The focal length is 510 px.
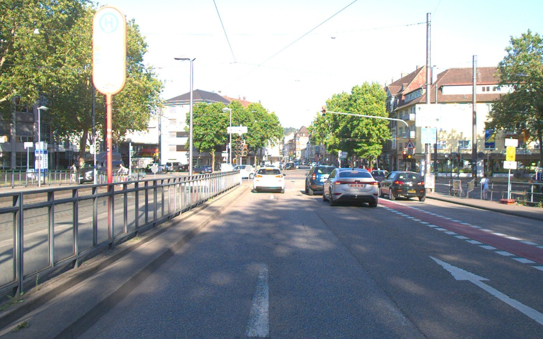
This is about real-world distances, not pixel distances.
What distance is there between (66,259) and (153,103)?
209ft

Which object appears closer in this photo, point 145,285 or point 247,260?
point 145,285

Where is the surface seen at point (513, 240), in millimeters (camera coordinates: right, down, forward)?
(5331, 1494, 11138)

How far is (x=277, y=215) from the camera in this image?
16.0 meters

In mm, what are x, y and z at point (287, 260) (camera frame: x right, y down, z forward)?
(267, 1423, 8356)

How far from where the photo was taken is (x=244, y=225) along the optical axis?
13.3 meters

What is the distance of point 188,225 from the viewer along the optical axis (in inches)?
465

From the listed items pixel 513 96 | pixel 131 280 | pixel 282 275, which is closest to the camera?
pixel 131 280

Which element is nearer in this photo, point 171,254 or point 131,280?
point 131,280

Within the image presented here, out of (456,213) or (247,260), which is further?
(456,213)

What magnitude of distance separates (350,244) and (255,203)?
11.0 meters

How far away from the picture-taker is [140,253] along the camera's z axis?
8116 mm

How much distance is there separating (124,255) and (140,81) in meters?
60.4

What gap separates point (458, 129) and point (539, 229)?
69663 millimetres

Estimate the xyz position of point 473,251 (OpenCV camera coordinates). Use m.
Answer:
(3.88, 1.51, 9.69)

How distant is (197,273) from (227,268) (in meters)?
0.56

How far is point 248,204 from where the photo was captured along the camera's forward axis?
66.0 ft

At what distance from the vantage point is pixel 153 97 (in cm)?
6786

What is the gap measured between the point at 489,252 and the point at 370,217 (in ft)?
21.1

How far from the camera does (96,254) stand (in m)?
7.30

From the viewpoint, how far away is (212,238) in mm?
10805

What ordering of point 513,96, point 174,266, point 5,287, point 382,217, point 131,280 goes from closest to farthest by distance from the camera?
point 5,287, point 131,280, point 174,266, point 382,217, point 513,96

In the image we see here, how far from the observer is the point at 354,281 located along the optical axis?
22.5 ft
